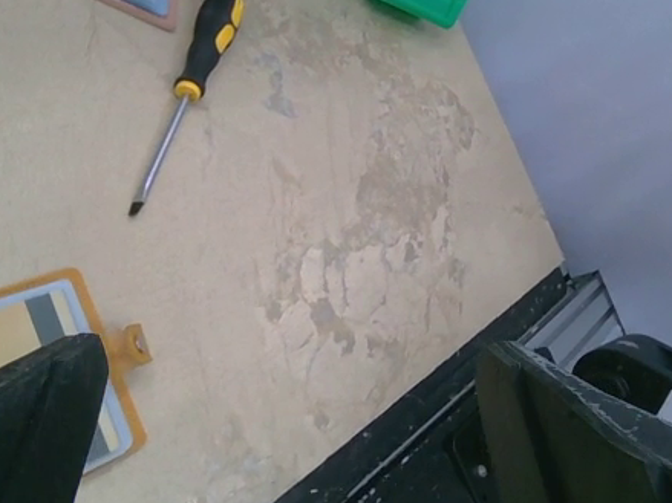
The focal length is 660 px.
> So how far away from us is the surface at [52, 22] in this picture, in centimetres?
About 39.4 cm.
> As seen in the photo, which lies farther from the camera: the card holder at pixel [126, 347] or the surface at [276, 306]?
The surface at [276, 306].
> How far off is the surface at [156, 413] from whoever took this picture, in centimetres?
About 36.8 cm.
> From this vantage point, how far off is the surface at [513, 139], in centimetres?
About 82.6 cm.
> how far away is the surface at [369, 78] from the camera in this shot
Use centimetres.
About 61.2 cm.
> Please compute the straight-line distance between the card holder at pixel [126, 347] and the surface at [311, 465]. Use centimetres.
About 16.4 cm.
